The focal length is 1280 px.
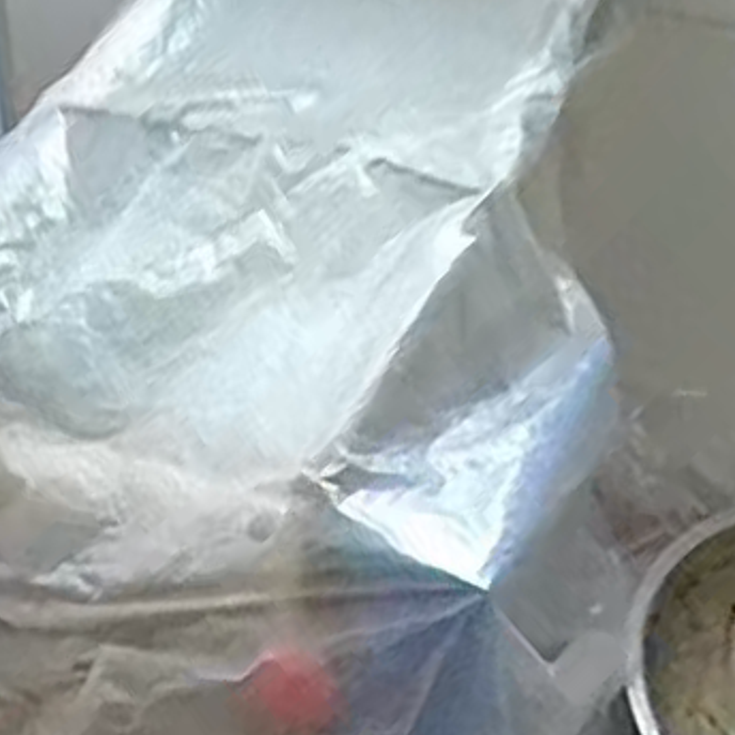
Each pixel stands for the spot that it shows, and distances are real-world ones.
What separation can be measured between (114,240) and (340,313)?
4.55 inches

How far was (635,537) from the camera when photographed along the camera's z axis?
2.533 ft

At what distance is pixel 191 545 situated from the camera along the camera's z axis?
471mm

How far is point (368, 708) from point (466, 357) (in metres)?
0.146

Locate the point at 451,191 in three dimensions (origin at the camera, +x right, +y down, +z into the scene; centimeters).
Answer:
(3.4, -7.2, 53.7)

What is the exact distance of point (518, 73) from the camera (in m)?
0.600

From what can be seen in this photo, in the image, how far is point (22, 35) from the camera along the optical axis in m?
0.890

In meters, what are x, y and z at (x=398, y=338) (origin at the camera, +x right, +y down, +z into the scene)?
(0.012, -0.011, 0.497)

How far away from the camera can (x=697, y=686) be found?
715mm

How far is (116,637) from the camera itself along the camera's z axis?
0.495 m

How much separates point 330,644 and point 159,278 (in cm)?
18.8

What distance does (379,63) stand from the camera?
0.632 meters

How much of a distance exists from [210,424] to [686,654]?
13.81 inches

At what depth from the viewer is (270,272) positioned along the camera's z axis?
546 mm

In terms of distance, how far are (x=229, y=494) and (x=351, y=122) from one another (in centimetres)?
19.8

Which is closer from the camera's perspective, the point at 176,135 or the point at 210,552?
the point at 210,552

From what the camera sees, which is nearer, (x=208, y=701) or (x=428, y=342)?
(x=208, y=701)

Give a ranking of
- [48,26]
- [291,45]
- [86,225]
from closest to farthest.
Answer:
[86,225], [291,45], [48,26]

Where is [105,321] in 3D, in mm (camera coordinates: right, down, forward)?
(-111, -19, 542)

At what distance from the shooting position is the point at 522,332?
53.9cm

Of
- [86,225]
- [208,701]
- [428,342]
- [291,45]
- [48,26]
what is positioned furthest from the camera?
[48,26]

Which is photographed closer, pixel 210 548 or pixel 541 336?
pixel 210 548

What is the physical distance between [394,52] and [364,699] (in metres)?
0.327
